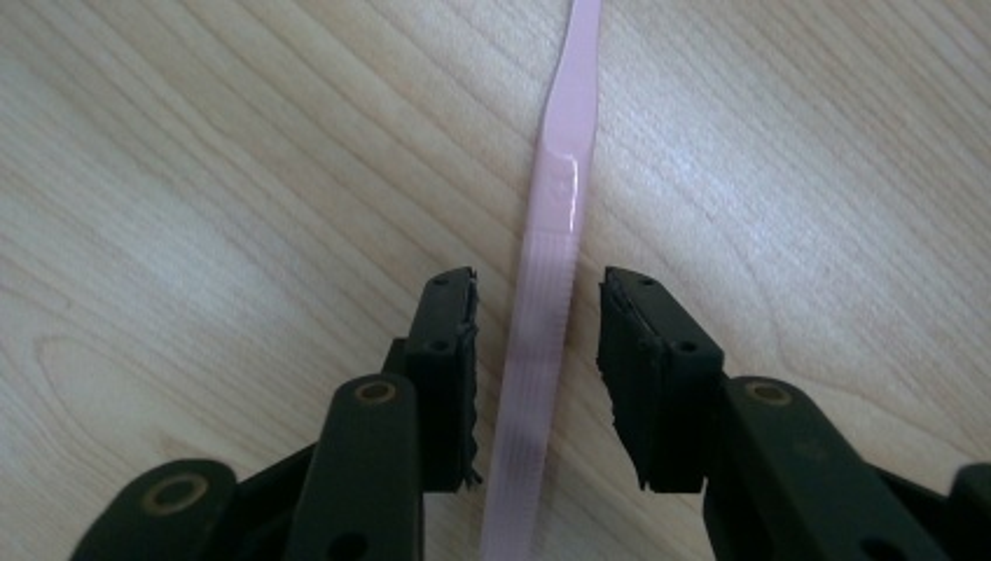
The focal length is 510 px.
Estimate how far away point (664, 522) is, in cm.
12.8
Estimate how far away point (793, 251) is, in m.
0.116
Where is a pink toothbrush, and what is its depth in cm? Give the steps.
Pixel: (550, 281)
Endpoints: (517, 276), (570, 284)
Apparent size = √((570 - 517)² + (284 - 276)²) = 54 px
Physical size ≈ 1.3 cm
Distance from the camera = focal length · physical size / apparent size = 510 · 1.3 / 54 = 12.3 cm
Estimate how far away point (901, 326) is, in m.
0.117
